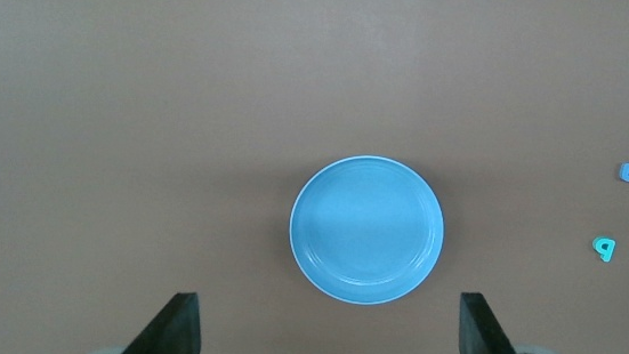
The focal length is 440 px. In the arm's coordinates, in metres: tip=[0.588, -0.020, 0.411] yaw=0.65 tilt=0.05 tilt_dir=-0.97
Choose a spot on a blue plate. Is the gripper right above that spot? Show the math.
Blue plate: pixel (367, 227)
Going straight down, the gripper lands at: (351, 139)
Error right in the picture ≈ 0.017 m
Error up in the picture ≈ -0.117 m
Picture right, in the arm's axes = (cos(yaw), sin(yaw)) = (cos(0.65), sin(0.65)) = (0.796, 0.605)
Picture up, in the arm's axes = (-sin(yaw), cos(yaw)) = (-0.605, 0.796)
Move = error right * picture right + error up * picture up = 0.017 * (0.796, 0.605) + (-0.117) * (-0.605, 0.796) = (0.084, -0.083) m
Goal = tip + move = (0.588, -0.020) + (0.084, -0.083) = (0.672, -0.103) m
Distance to move = sqrt(0.084^2 + (-0.083)^2) = 0.118 m
Lined up (within 0.02 m)? 0.118 >= 0.02, so no
